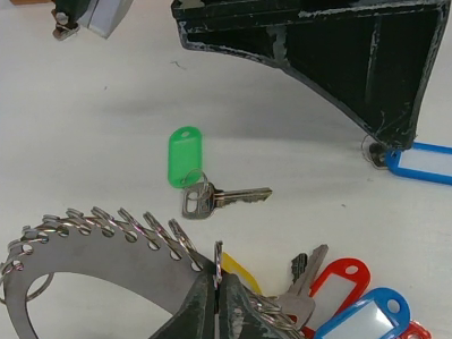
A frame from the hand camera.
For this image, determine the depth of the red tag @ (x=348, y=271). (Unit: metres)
0.208 metres
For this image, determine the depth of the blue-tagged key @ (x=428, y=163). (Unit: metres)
0.230 metres
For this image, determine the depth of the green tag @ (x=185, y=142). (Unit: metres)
0.280 metres
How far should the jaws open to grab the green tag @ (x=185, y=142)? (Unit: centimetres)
2.1 centimetres
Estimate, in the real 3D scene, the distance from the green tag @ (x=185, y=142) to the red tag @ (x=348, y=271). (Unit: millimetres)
133 millimetres
